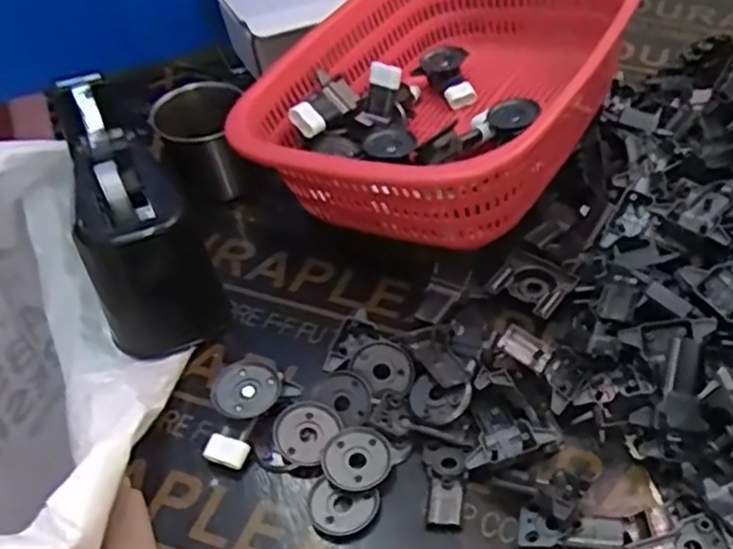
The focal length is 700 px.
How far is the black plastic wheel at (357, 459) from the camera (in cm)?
44.1
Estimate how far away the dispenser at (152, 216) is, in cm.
51.8
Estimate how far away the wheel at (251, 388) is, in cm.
45.5
